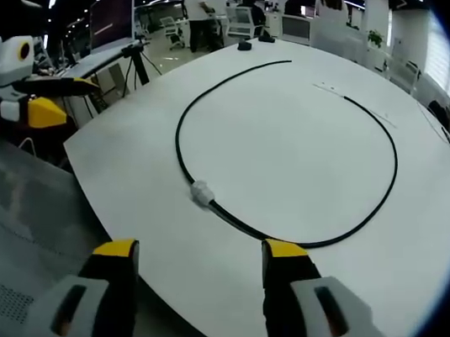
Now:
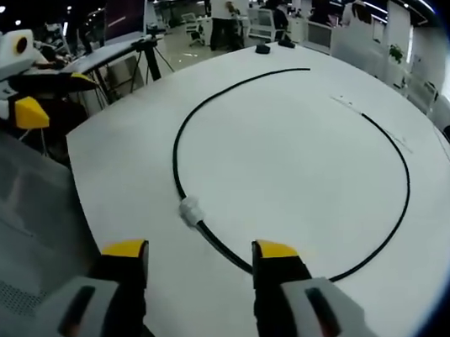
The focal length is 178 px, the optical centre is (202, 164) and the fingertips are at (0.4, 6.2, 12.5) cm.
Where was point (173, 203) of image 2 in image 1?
[183, 189]
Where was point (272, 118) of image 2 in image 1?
[262, 108]
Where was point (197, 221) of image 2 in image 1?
[208, 200]
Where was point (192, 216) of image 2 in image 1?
[203, 197]
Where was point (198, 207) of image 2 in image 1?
[208, 188]
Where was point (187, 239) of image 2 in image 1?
[199, 218]
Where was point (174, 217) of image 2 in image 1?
[186, 201]
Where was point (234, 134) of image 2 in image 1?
[229, 124]
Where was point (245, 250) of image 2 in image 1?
[256, 221]
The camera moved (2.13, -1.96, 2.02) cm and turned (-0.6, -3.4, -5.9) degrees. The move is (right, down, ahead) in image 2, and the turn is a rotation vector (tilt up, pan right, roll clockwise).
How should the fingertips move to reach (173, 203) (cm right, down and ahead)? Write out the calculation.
Match in image 1: (183, 189)
Lens distortion: small
Corrected for the turn = (183, 189) rotated by (0.6, 3.4, 5.9) degrees = (191, 185)
Disparity in x = 191 - 173 = 18 px
Pixels from centre = 191 - 202 = -11 px
Depth = (focal length · move right - pixels from centre · move ahead) / disparity = (178 · 2.13 - (-11) · 2.02) / 18 = (379.14 - (-22.22)) / 18 = 401.36 / 18 = 22.3 cm
Right of the camera ≈ -3.7 cm
Down from the camera ≈ 5.1 cm
Offset = (right, down, depth) - fingertips = (-3.7, 5.1, 22.3) - (0.4, 6.2, 12.5) = (-4.1, -1.1, 9.8) cm
If I closed now, would that point be between the fingertips? no
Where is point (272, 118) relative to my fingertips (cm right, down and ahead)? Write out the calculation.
Match in image 1: (262, 108)
Lens distortion: small
Corrected for the turn = (262, 108) rotated by (0.6, 3.4, 5.9) degrees = (280, 112)
Disparity in x = 280 - 272 = 8 px, too small to triangulate
Estimated depth ≈ 30.9 cm
Right of the camera ≈ 13.2 cm
Down from the camera ≈ -8.6 cm
Offset = (right, down, depth) - fingertips = (13.2, -8.6, 30.9) - (0.4, 6.2, 12.5) = (12.8, -14.8, 18.4) cm
If I closed now, would that point be between the fingertips? no
